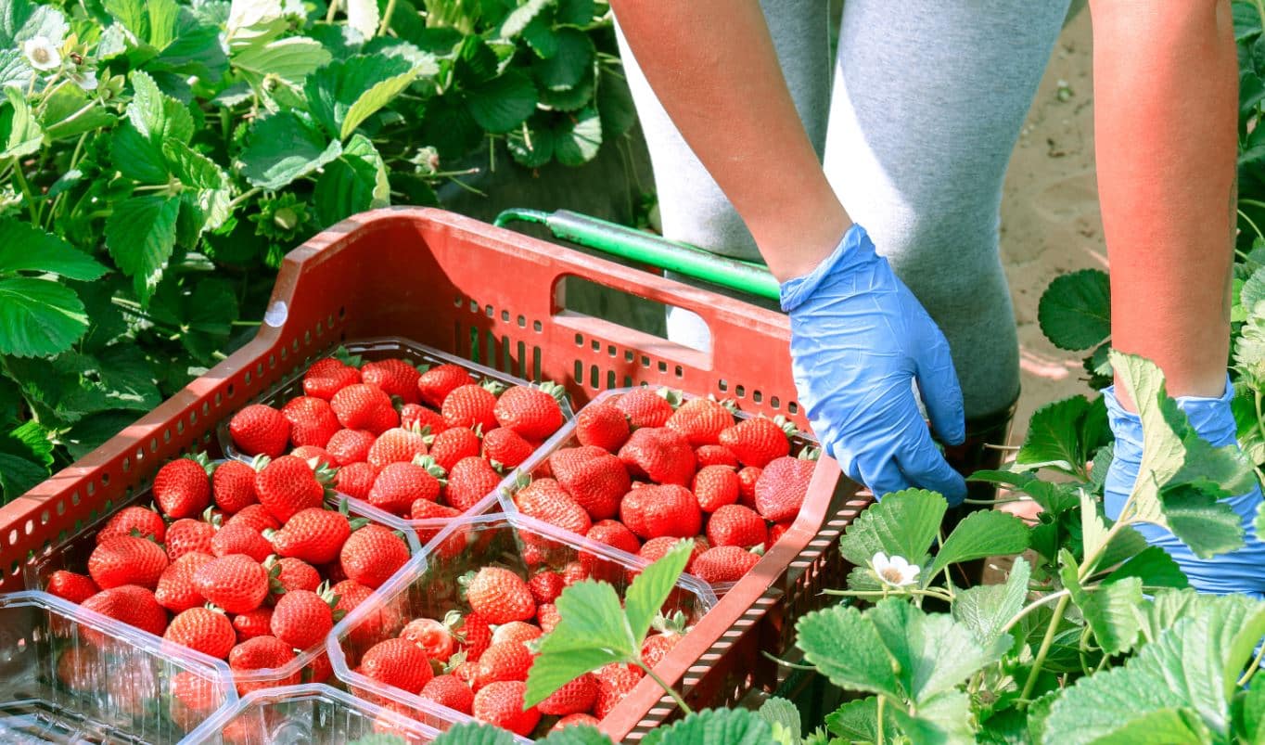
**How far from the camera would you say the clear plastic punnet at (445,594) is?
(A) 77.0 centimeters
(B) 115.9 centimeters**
B

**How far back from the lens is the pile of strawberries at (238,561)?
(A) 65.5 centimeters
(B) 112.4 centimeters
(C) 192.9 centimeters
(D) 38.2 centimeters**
B

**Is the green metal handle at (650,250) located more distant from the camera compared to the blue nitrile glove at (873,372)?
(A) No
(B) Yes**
B

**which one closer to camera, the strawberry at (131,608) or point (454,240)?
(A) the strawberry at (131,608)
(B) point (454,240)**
A

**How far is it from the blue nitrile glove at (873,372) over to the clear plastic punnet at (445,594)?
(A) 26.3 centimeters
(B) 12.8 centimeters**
A

